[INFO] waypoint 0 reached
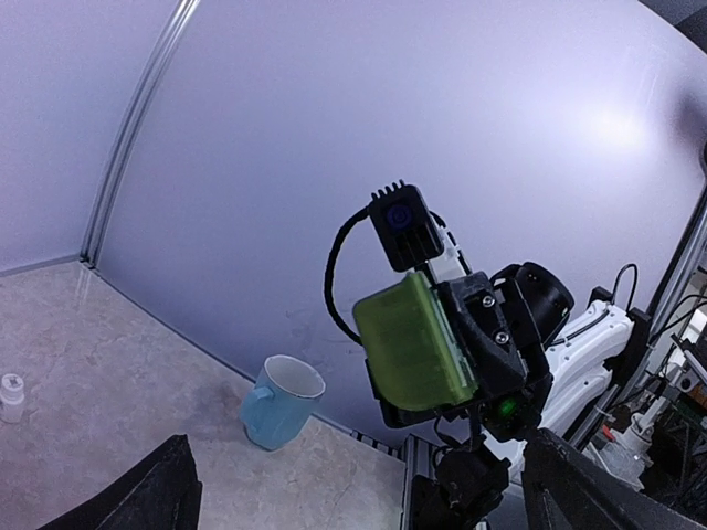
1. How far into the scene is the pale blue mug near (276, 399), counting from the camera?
Approximately 43.1 cm.
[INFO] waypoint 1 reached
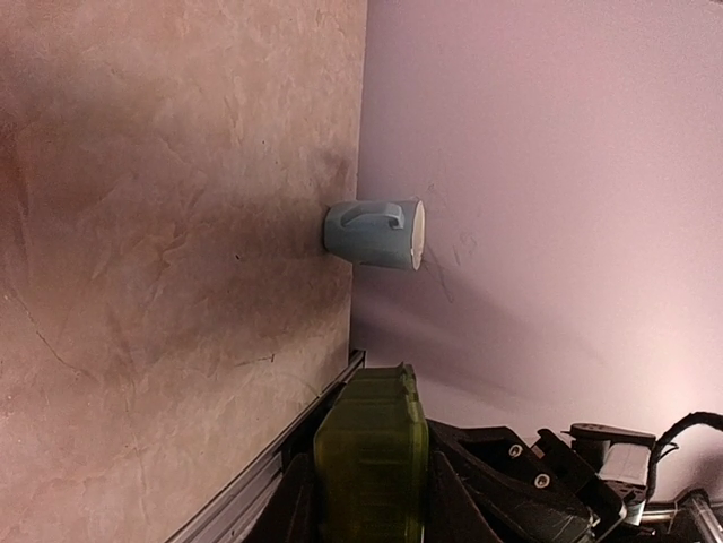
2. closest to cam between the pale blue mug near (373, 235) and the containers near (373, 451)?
The containers.
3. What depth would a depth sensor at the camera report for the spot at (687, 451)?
Approximately 53.7 cm.
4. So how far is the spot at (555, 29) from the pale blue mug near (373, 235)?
Approximately 49.0 cm.
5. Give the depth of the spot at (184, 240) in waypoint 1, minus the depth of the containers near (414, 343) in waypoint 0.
14.1 cm.
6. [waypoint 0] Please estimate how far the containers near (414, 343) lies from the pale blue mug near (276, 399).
Approximately 36.8 cm.
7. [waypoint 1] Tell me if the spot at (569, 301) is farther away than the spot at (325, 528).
Yes.
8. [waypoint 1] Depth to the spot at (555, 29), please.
Approximately 53.2 cm.
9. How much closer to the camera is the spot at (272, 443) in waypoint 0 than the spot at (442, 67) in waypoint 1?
13.7 cm.
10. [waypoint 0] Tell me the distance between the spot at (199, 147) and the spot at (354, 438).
Approximately 55.8 cm.
